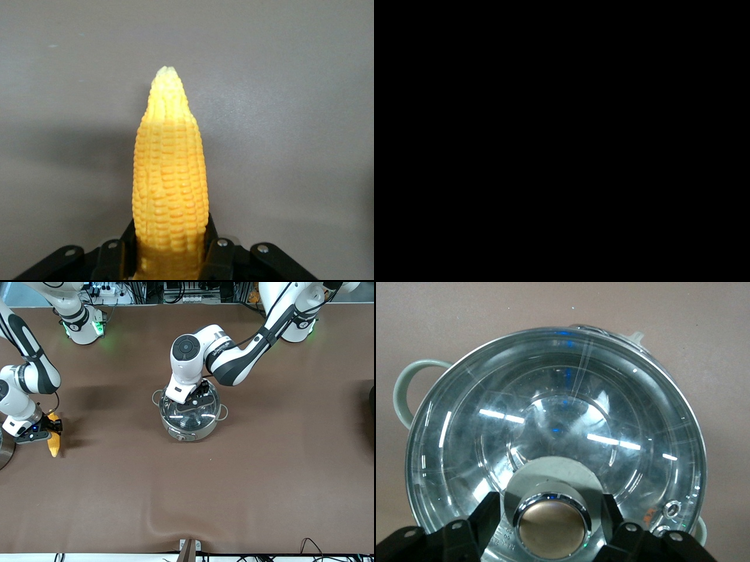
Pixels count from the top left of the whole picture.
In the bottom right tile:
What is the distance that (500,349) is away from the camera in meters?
0.161

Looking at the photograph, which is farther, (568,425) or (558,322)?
(558,322)

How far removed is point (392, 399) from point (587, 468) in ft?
1.031

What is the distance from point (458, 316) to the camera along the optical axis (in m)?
0.286

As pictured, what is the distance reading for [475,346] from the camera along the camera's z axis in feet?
0.964

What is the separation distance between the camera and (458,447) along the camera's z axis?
199 millimetres

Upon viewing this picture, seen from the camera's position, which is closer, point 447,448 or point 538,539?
point 538,539

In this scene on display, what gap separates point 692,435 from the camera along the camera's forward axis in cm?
16.8

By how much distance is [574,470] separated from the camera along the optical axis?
145 mm

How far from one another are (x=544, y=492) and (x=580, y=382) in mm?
100

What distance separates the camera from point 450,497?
0.666ft

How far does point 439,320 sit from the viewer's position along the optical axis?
0.288m

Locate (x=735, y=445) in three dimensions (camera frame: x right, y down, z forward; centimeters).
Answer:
(23.4, 2.9, 30.8)

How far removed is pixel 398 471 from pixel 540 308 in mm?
313

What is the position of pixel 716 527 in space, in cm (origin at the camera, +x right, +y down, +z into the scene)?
(22.8, 15.4, 33.6)

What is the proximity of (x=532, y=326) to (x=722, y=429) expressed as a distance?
0.286 meters

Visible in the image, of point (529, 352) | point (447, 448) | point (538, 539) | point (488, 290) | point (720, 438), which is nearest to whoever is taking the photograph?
point (538, 539)
